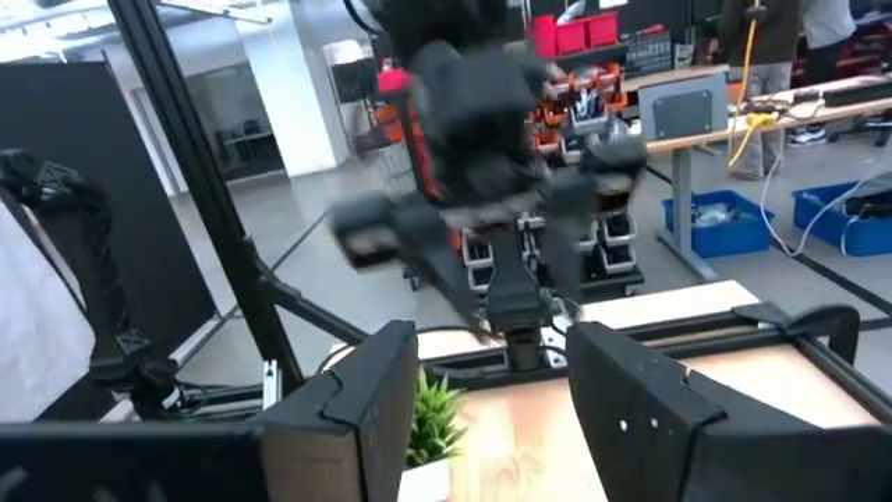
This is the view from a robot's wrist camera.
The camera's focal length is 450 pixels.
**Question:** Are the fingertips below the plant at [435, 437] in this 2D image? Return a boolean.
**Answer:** false

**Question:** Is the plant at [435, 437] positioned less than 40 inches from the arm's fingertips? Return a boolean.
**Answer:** true

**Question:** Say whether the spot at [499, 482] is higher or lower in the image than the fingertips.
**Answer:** lower

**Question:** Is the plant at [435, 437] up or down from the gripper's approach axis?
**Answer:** down

